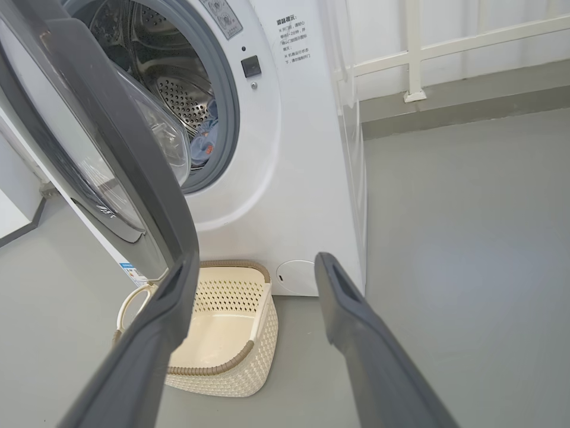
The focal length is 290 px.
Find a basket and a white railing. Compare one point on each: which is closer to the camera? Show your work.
Basket: pixel (233, 364), depth ~ 39.1 cm
White railing: pixel (418, 52), depth ~ 91.3 cm
Depths: 39.1 < 91.3
Closer to the camera: basket
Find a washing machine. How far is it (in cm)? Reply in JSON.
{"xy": [178, 100], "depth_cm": 72.3}
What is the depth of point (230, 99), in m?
0.393
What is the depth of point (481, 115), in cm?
90.4
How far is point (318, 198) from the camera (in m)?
0.433
